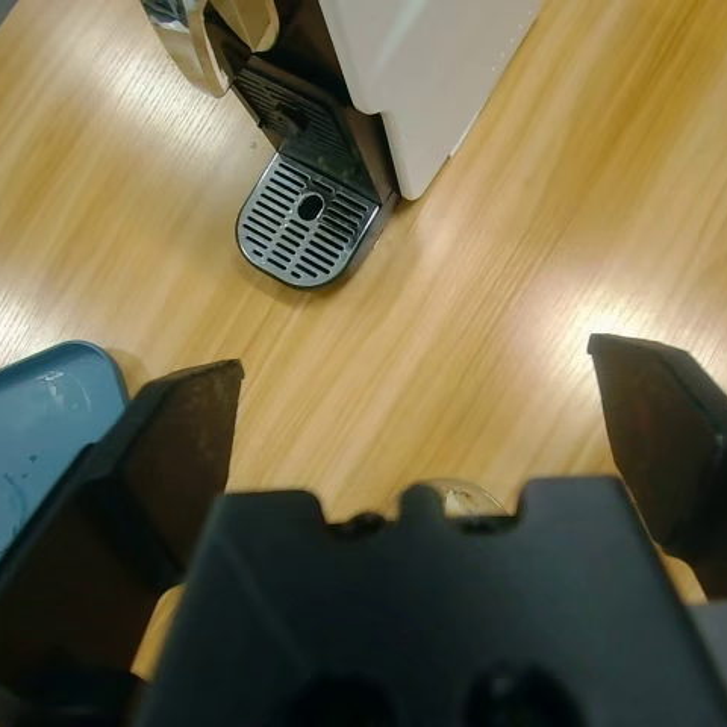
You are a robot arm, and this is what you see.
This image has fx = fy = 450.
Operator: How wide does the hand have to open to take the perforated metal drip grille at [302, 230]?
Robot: 82 millimetres.
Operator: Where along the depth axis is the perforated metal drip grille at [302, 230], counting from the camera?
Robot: 292 millimetres.
